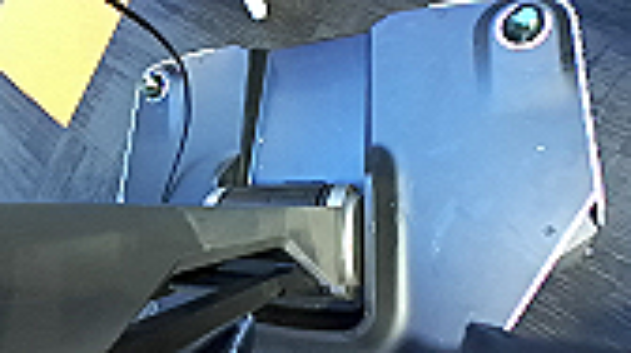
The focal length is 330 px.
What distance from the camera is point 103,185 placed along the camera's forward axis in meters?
0.980

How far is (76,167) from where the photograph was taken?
1024mm

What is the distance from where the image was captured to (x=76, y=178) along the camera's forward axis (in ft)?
3.356
